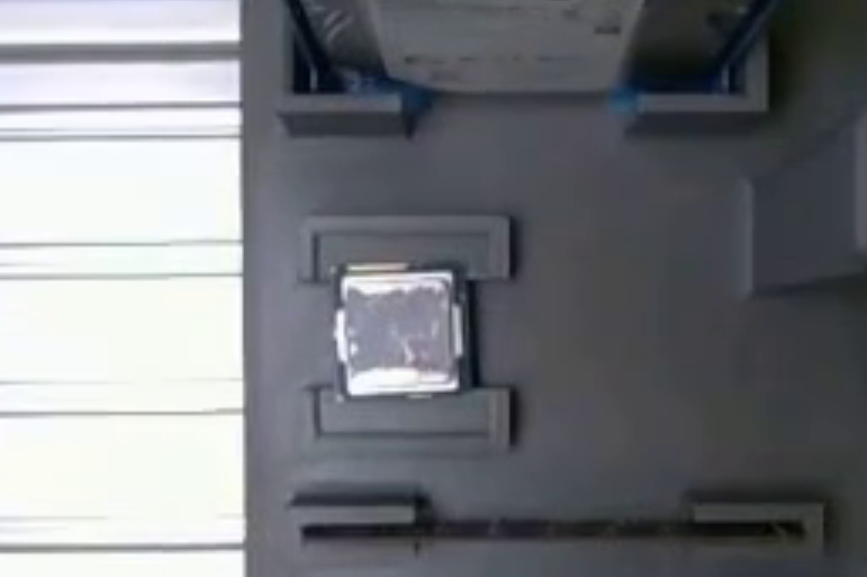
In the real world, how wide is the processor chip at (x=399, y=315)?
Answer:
The span of the processor chip at (x=399, y=315) from edge to edge is 3.5 cm.
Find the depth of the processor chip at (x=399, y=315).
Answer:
Measured from the camera, the processor chip at (x=399, y=315) is 36.4 cm away.
